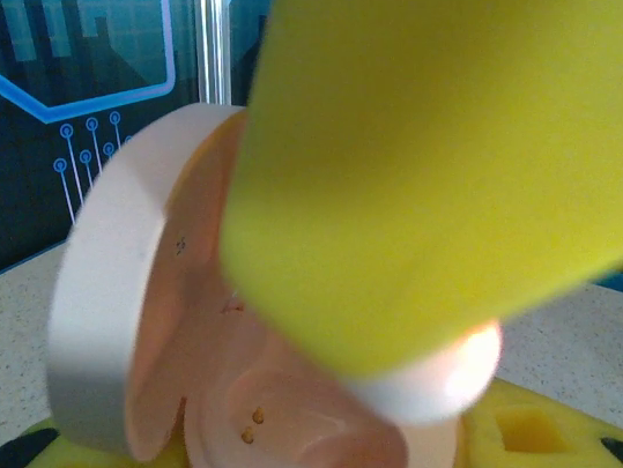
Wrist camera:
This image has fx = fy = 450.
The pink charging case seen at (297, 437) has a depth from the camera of 6.0 cm.
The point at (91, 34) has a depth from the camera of 54.3 cm.
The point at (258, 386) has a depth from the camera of 6.4 cm.
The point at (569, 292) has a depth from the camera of 52.1 cm.
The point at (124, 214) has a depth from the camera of 4.2 cm.
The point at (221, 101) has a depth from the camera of 74.1 cm.
